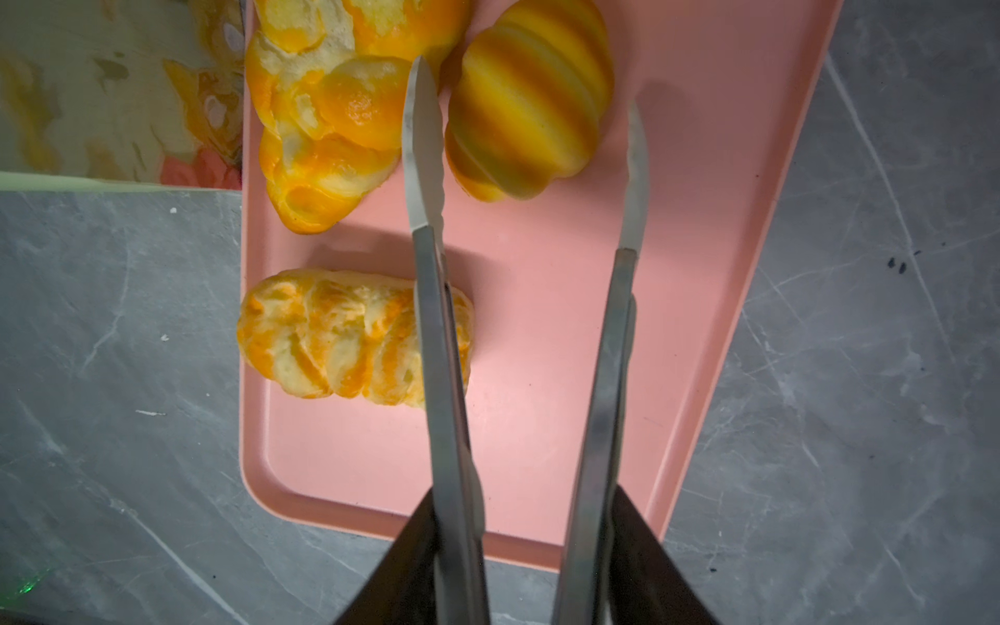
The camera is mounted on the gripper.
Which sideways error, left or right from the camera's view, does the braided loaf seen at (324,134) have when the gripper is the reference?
left
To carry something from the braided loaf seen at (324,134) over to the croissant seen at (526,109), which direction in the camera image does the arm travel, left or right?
right
